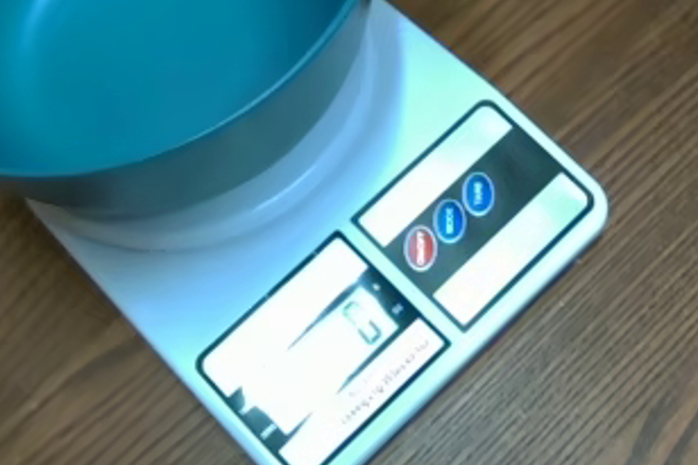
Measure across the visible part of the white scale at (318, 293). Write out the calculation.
True size ~ 15.1 cm
Opposite edges: (167, 364), (483, 81)
Size in the image = sqrt((483 - 167)**2 + (364 - 81)**2) = 424 px
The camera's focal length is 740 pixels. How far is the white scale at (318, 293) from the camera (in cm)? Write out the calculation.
Distance from the camera = focal length * true size / size in the image = 740 * 15.1 / 424 = 26.4 cm
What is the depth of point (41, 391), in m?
0.272
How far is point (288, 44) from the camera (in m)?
0.255
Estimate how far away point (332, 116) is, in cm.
24.5
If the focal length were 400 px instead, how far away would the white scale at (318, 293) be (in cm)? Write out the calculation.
Distance from the camera = focal length * true size / size in the image = 400 * 15.1 / 424 = 14.2 cm
